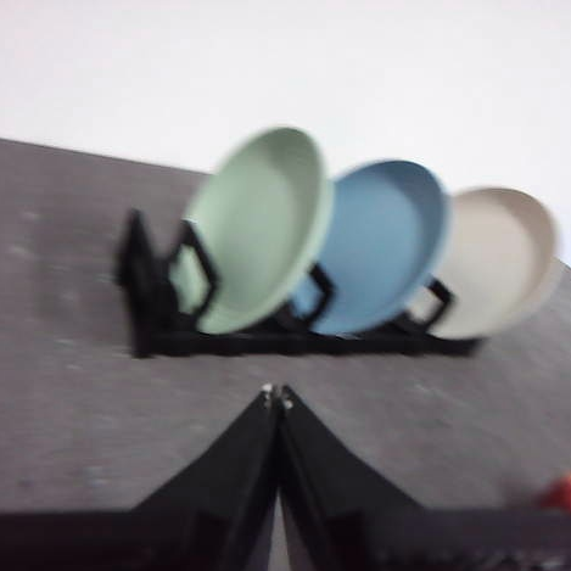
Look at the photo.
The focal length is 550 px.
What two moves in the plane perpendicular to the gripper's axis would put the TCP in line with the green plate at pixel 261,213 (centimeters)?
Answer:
left 1.5 cm, then down 4.1 cm
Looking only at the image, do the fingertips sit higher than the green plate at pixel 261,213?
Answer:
no
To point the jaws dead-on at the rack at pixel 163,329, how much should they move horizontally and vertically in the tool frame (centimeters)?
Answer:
left 9.6 cm, then down 12.1 cm
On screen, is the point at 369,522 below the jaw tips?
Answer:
yes
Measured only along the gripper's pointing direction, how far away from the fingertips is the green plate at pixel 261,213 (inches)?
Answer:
15.8 in
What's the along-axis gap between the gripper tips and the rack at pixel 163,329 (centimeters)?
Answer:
31.2 cm
